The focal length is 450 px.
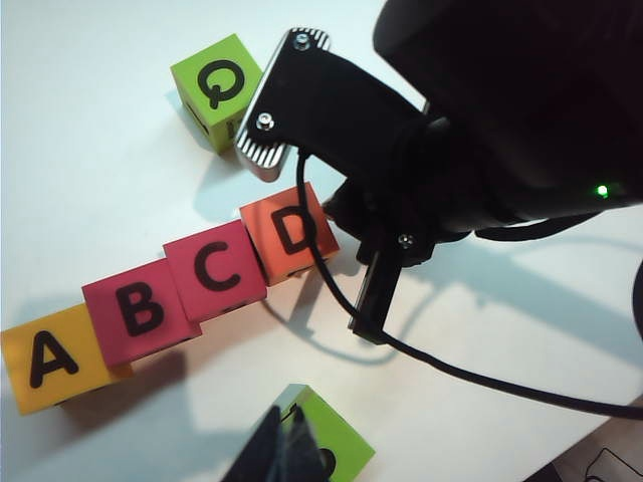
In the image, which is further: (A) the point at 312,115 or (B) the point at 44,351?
(B) the point at 44,351

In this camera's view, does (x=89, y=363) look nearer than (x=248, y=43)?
Yes

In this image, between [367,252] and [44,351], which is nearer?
[367,252]

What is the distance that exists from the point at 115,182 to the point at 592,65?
317mm

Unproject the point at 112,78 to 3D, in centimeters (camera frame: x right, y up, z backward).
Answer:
(-16.9, 12.6, -35.5)

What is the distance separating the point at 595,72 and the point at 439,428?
28.0cm

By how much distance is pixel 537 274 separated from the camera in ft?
1.205

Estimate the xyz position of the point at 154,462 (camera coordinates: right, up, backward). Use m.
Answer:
(-0.117, -0.147, -0.305)

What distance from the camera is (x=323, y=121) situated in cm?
20.5

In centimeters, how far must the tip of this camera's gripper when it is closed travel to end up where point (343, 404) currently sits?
24.7

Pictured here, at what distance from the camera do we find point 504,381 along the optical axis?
0.347m

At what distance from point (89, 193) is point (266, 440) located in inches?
12.13

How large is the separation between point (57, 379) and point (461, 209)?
0.241 meters

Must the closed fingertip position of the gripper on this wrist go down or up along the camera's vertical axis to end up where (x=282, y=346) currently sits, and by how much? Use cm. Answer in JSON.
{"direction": "down", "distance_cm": 3.8}

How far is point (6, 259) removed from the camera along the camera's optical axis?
0.318m

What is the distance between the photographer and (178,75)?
0.309m

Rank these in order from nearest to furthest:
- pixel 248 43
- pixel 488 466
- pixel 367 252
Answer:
1. pixel 367 252
2. pixel 488 466
3. pixel 248 43

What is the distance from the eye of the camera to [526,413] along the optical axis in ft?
1.127

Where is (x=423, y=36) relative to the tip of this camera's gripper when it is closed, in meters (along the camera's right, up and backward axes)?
(0.034, 0.093, -0.028)

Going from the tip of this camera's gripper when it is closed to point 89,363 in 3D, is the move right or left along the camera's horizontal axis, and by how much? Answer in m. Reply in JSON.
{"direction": "left", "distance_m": 0.130}

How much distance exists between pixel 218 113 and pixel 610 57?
24.5cm

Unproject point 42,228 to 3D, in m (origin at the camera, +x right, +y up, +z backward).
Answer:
(-0.204, 0.010, -0.326)

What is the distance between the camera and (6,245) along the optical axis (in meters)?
0.320

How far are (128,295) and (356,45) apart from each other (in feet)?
0.887

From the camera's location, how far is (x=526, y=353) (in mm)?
353

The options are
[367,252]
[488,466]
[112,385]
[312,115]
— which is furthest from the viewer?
[488,466]

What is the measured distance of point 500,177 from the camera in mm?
174
